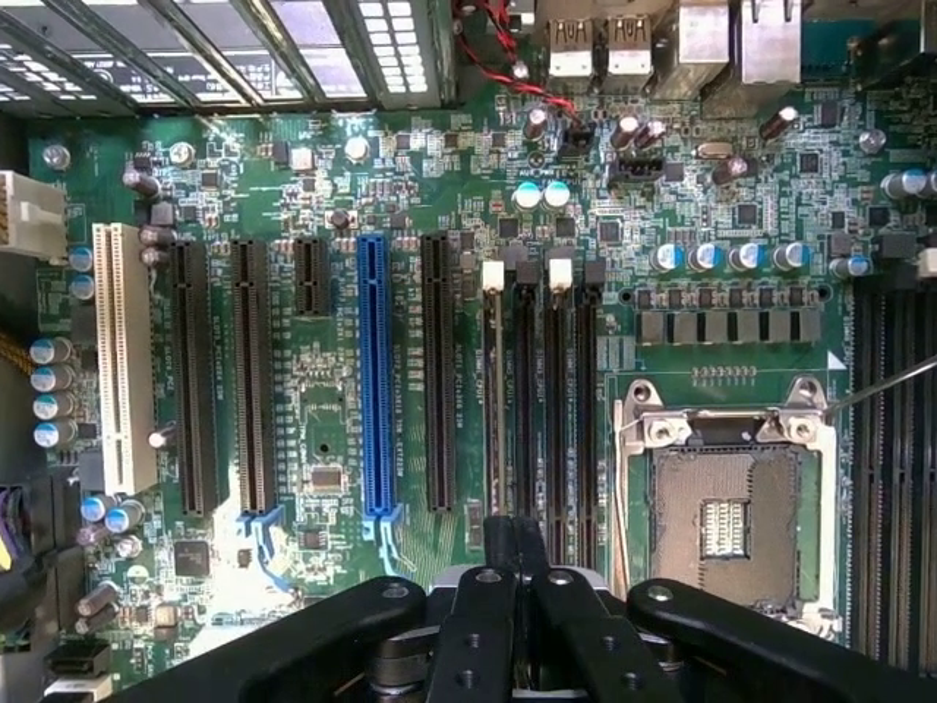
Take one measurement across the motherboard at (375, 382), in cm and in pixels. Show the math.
Physical span ≈ 26.3 cm
Edge pixels: (76, 402), (851, 352)
Span in pixels = sqrt((851 - 76)^2 + (402 - 352)^2) = 777 px
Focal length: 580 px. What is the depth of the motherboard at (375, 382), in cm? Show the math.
Distance from the camera = focal length * physical span / span in pixels = 580 * 26.3 / 777 = 19.6 cm
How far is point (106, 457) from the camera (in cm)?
18.1
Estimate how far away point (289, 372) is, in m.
0.19
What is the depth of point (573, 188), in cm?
19.0
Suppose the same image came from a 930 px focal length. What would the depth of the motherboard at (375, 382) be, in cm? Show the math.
Distance from the camera = focal length * physical span / span in pixels = 930 * 26.3 / 777 = 31.5 cm
